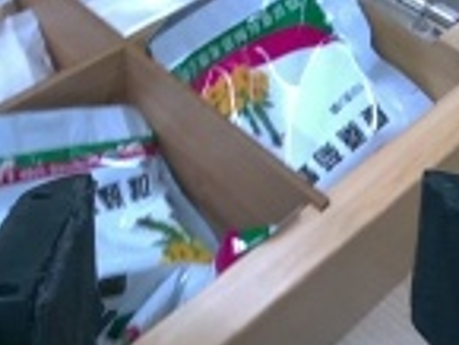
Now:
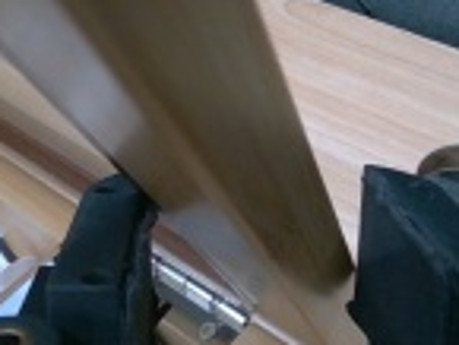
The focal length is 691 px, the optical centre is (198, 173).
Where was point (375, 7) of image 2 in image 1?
out of view
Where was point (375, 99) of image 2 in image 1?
out of view
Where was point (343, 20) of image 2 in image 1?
out of view
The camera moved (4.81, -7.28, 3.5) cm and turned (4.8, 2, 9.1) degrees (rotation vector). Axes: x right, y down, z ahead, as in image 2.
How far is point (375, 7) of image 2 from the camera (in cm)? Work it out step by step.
Same point in image 1: out of view, so can't triangulate
Estimated depth: about 150.0 cm
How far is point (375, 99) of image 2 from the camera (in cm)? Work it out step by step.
Same point in image 1: out of view, so can't triangulate
Estimated depth: about 32.9 cm
